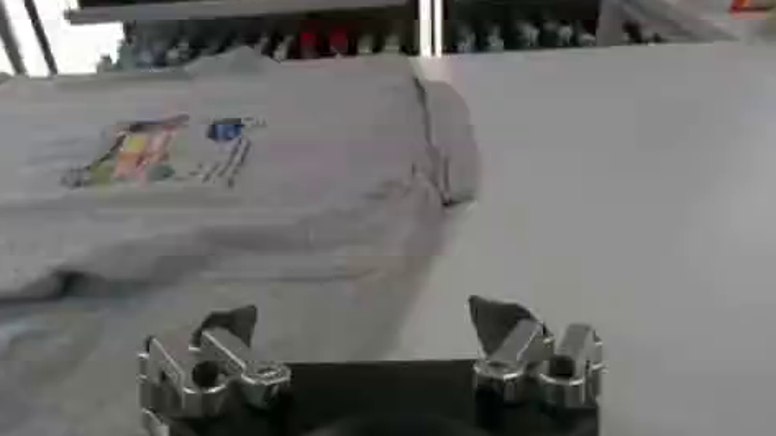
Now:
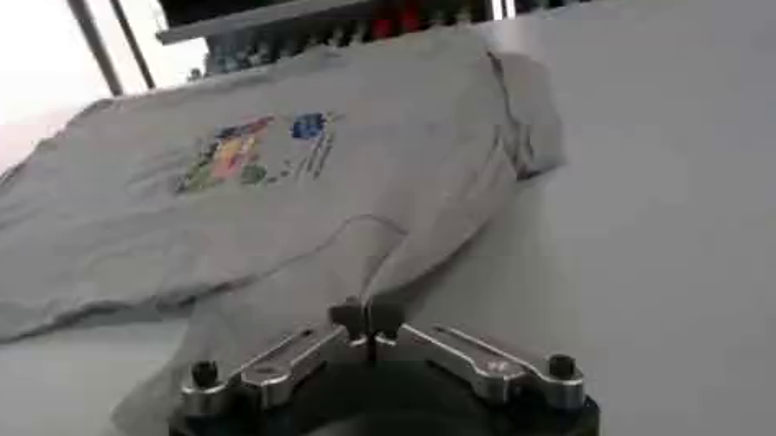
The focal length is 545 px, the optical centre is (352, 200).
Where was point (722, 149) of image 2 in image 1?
[631, 231]
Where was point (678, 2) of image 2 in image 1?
[597, 64]
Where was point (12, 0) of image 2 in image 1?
out of view
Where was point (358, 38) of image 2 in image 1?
[284, 47]
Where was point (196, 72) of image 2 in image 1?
[106, 59]
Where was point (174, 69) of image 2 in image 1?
[81, 53]
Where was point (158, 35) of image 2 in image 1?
[66, 13]
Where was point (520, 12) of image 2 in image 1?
[447, 45]
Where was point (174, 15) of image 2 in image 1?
out of view
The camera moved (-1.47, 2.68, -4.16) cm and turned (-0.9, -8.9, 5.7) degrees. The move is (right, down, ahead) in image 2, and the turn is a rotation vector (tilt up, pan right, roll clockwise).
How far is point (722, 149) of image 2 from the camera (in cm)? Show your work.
In image 1: (631, 231)
Lens distortion: small
With the camera's turn undone = (631, 231) rotated by (0.9, 8.9, -5.7) degrees = (749, 190)
Parallax in y = 190 - 149 = 41 px
Pixels from centre = 190 - 200 = -10 px
Depth = (focal length * move down - pixels from centre * move ahead) / parallax = (545 * 2.68 - (-10) * (-4.16)) / 41 = (1460.6 - 41.6) / 41 = 1419 / 41 = 34.6 cm
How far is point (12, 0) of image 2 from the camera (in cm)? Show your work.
In image 1: out of view, so can't triangulate
Estimated depth: about 227.9 cm
